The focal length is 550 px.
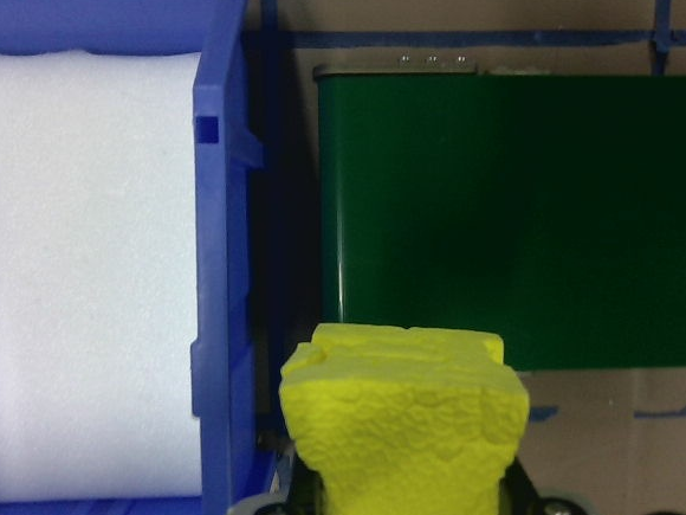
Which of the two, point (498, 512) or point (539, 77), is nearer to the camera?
point (498, 512)

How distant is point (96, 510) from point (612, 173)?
346 mm

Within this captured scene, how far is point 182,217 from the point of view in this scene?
1.047ft

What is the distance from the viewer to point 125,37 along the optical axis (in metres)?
0.305

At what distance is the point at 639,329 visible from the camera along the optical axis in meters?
0.281

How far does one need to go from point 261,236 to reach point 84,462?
17.1 centimetres

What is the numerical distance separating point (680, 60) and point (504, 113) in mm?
150

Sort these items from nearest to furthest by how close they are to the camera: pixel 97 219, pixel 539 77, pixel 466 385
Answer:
pixel 466 385
pixel 539 77
pixel 97 219

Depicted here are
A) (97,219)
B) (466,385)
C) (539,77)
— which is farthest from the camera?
(97,219)

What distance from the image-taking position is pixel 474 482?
0.127 m

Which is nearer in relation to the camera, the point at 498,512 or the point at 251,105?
the point at 498,512

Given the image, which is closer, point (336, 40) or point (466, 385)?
point (466, 385)

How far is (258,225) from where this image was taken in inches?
13.54

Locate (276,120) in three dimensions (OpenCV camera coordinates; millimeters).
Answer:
(-41, -84, 340)

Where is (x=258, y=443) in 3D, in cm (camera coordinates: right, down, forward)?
(-5.1, 11.1, 32.7)

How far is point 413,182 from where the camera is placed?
27.7 centimetres

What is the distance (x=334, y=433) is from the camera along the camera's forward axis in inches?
5.11

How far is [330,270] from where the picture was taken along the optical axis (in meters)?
0.284

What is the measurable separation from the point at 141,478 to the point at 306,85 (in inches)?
10.15

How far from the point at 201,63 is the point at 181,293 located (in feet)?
0.484

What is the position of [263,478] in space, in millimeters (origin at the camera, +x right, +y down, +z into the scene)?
(-42, 117, 288)

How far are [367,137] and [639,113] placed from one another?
0.138 meters

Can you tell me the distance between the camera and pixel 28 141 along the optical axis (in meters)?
0.315
